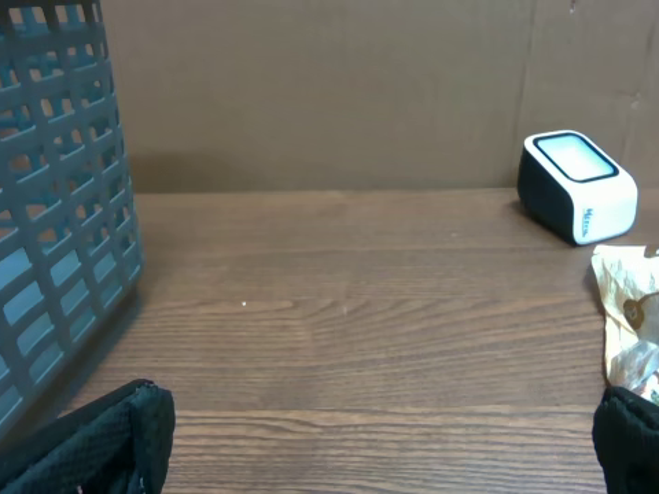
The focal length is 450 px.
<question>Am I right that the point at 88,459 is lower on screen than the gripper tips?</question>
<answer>yes</answer>
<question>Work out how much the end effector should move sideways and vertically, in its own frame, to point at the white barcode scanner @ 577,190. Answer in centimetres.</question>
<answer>20.4 right, 7.6 down</answer>
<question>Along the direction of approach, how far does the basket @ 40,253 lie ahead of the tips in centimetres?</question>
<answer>15.7</answer>
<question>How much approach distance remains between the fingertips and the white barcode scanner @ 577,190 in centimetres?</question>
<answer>36.7</answer>
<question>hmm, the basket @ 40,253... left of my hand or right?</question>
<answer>left</answer>
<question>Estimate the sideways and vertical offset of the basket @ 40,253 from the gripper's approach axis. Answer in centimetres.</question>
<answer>19.5 left, 4.3 down</answer>
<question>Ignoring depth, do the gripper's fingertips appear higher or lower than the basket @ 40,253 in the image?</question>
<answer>lower</answer>
